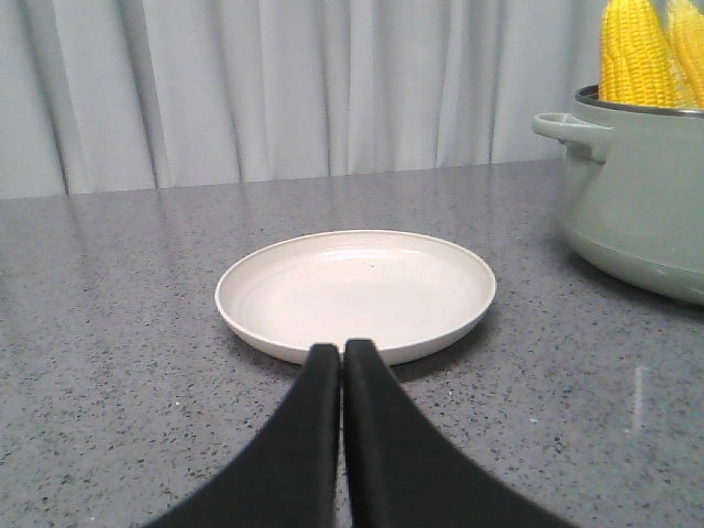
1. Robot, is the corn near [638, 55] under 300mm from your finger tips?
A: Yes
B: No
B: No
2. What is the projected distance from the fingertips to the white plate near [354, 287] along the approach direction?
A: 95mm
B: 282mm
C: 136mm
D: 196mm
B: 282mm
3. Is the white plate near [354, 287] to the gripper's left or to its right?
A: right
B: left
A: right
